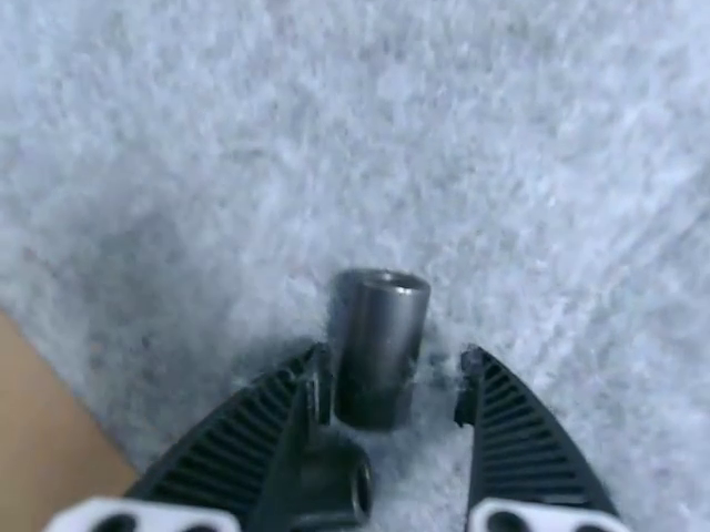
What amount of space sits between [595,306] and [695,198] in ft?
0.100

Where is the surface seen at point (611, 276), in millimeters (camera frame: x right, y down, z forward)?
(54, 2, 112)

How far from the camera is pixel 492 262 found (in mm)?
117

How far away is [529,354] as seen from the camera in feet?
0.388

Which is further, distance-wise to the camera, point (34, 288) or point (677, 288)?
point (34, 288)

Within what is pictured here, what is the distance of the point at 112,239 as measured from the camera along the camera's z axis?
0.445 feet

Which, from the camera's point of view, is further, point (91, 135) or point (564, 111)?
point (91, 135)

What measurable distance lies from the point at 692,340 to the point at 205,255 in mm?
117

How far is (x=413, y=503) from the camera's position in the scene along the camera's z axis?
13.0 cm

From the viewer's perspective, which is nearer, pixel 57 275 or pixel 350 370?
pixel 350 370

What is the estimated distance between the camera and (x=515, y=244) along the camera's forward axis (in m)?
0.115

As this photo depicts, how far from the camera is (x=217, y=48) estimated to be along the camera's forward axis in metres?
0.122

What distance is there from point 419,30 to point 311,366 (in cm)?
7.9

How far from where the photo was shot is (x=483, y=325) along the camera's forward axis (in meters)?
0.119

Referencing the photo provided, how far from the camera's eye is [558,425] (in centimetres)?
9.4

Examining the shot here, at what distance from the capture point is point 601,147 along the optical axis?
10.8cm

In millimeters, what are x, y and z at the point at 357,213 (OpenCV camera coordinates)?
(-3, -13, 121)

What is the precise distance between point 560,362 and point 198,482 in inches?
3.22

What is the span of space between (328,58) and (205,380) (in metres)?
0.089

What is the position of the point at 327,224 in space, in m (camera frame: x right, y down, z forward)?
(-0.010, -0.010, 0.123)
